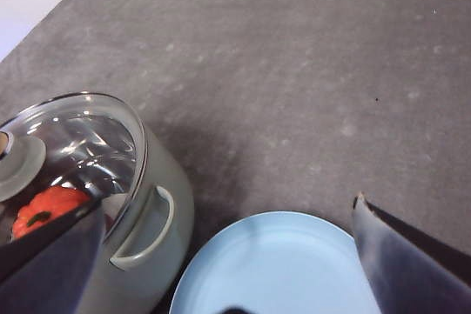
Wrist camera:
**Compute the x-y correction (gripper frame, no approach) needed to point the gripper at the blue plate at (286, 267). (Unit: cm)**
right by 5.7 centimetres / down by 19.0 centimetres

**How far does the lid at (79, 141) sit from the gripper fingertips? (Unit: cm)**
36.3 centimetres

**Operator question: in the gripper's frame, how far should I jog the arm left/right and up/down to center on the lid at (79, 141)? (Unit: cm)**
left by 17.1 centimetres / down by 10.2 centimetres

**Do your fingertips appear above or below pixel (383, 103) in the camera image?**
below

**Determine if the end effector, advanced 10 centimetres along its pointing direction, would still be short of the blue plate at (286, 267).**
yep

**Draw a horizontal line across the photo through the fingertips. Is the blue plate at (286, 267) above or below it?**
below

